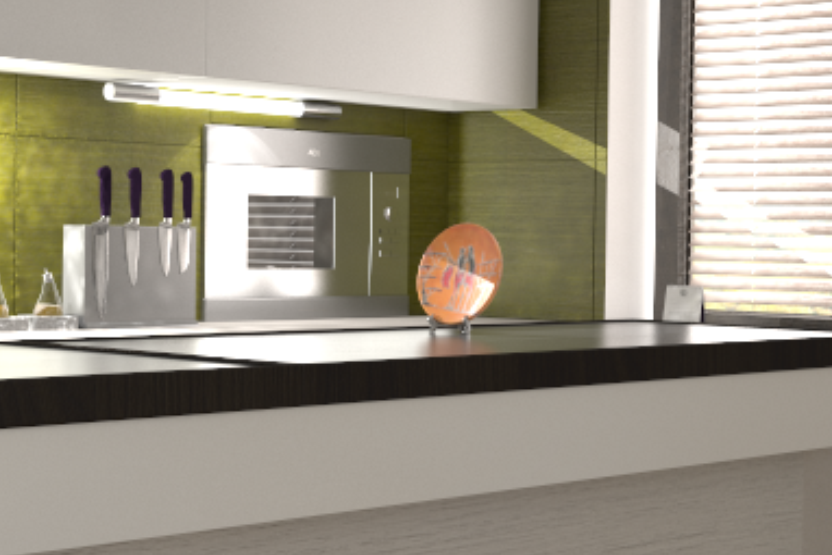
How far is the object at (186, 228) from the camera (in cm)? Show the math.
Endpoints: (186, 171), (186, 274)
Real span ≈ 23.1 cm
Apparent span = 274 − 171 = 103 px
Focal length ≈ 1930 px
Depth = focal length × real span ÷ apparent span = 1930 × 23.1 ÷ 103 = 432.8 cm
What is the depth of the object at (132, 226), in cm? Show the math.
Endpoints: (134, 166), (131, 284)
Real span ≈ 25.9 cm
Apparent span = √((134 − 131)² + (284 − 166)²) = 118 px
Depth = focal length × real span ÷ apparent span = 1930 × 25.9 ÷ 118 = 423.6 cm
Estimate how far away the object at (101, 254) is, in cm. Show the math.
Endpoints: (102, 166), (98, 320)
Real span ≈ 33.3 cm
Apparent span = √((102 − 98)² + (320 − 166)²) = 154 px
Depth = focal length × real span ÷ apparent span = 1930 × 33.3 ÷ 154 = 417.3 cm
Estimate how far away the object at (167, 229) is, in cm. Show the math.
Endpoints: (167, 167), (167, 278)
Real span ≈ 24.6 cm
Apparent span = 278 − 167 = 111 px
Depth = focal length × real span ÷ apparent span = 1930 × 24.6 ÷ 111 = 427.7 cm
